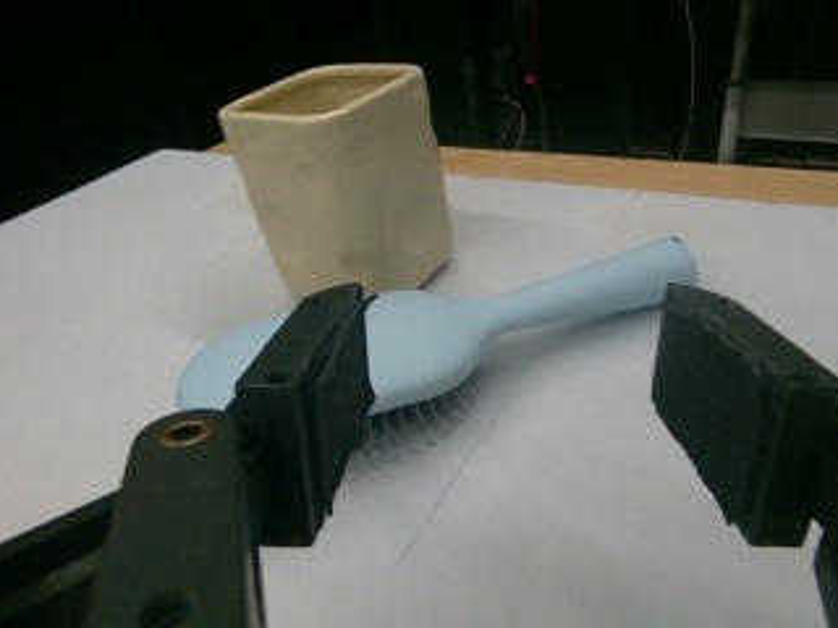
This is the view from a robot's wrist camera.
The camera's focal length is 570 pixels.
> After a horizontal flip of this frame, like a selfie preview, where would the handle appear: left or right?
left
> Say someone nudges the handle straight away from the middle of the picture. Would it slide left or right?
right
